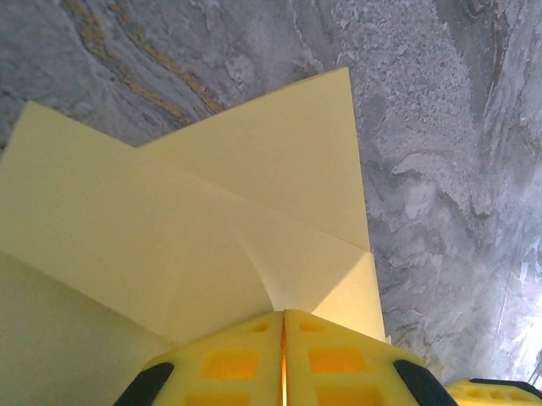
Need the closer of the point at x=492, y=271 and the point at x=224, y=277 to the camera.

The point at x=224, y=277

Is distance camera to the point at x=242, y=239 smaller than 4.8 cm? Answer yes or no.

No

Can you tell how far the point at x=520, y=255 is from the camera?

27.1 cm

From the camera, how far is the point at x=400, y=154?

11.8 cm

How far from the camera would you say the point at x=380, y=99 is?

10.3 cm

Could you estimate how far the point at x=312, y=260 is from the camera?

9.4 cm

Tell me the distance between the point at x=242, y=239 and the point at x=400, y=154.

7.1 cm

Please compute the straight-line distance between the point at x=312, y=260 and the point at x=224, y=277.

2.8 cm

